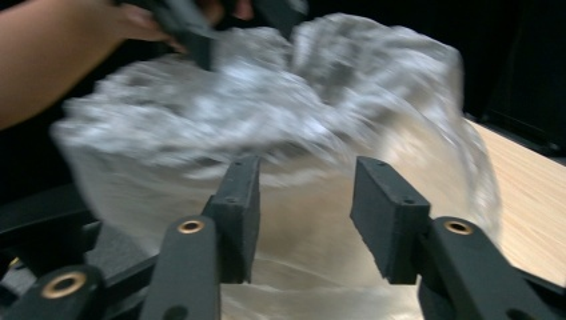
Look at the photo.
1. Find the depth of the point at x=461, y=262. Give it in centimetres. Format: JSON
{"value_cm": 6}
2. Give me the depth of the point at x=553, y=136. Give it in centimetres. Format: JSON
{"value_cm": 142}
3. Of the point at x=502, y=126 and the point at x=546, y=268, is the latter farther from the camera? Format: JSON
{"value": false}
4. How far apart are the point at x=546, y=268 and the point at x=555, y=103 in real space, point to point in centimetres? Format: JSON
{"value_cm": 146}
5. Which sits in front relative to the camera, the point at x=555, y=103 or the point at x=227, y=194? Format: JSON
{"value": "point at x=227, y=194"}
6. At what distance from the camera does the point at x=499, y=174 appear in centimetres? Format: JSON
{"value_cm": 48}
